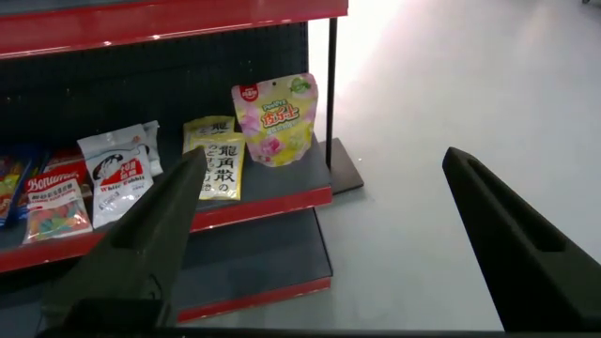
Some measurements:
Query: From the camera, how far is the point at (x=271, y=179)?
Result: It's about 709 mm away.
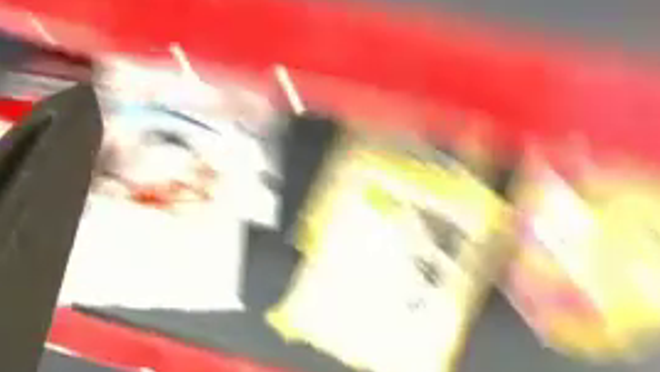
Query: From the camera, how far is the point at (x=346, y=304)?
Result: It's about 657 mm away.
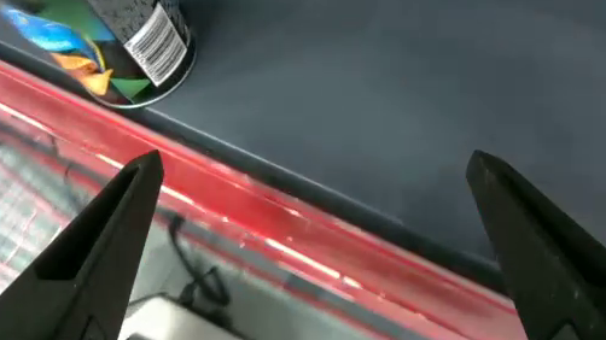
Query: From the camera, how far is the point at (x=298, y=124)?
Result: It's about 198 mm away.
